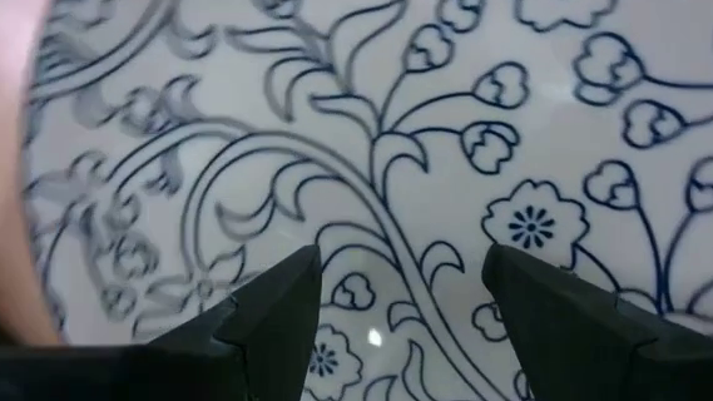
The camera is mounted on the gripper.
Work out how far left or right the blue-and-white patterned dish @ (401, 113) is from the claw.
0.2 cm left
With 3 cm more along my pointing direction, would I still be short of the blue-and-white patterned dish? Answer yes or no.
No
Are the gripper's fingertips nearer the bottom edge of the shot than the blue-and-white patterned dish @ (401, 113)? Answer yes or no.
Yes
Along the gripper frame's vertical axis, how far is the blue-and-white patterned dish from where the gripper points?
3.7 cm up
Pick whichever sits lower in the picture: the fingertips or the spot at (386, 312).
The spot at (386, 312)
